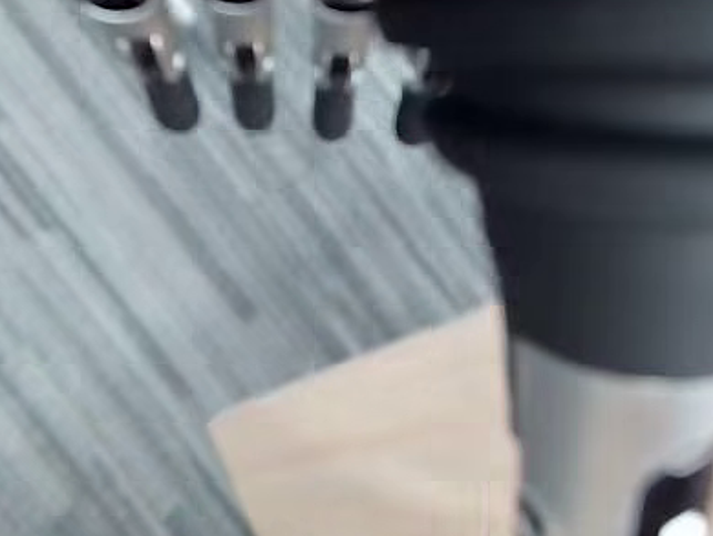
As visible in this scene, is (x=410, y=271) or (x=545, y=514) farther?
(x=410, y=271)

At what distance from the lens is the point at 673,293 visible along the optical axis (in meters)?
0.05

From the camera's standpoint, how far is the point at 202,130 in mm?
716

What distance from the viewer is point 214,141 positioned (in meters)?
0.72

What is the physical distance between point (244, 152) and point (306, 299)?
219mm

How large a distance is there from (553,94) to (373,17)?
0.085 feet

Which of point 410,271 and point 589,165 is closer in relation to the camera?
point 589,165

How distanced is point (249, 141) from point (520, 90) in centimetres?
74.2

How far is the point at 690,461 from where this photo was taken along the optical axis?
0.06 metres

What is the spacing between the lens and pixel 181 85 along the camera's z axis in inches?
6.63

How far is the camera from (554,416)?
0.06 m

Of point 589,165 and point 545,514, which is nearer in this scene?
point 589,165

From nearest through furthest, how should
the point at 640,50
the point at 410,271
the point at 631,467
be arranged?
the point at 640,50 < the point at 631,467 < the point at 410,271

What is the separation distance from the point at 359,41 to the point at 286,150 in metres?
0.67

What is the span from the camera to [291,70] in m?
0.84

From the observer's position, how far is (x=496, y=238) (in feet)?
0.20

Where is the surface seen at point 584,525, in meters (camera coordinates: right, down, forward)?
(0.027, 0.030, 0.069)

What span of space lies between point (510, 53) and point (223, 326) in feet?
2.07

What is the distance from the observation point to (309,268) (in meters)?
0.74

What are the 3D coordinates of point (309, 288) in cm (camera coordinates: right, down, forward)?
(-6.3, 2.4, 73.3)

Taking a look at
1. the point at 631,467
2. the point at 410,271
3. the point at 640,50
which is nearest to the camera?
the point at 640,50

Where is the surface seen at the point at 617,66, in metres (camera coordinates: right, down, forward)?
(0.020, -0.016, 0.043)

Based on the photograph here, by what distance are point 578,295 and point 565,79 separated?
2.1cm
